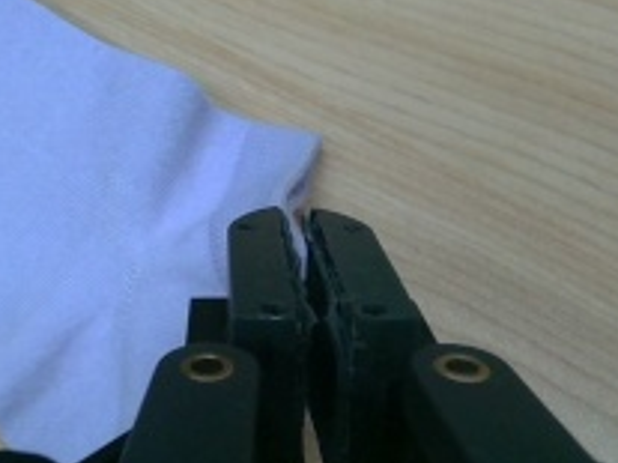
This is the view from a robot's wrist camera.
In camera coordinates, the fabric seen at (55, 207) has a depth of 0.134 m.
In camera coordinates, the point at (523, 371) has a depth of 0.127 m.
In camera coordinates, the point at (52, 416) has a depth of 0.108 m.
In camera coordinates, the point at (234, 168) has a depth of 0.136 m.
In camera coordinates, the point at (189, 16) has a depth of 0.173 m.
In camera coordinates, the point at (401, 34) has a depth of 0.166 m.
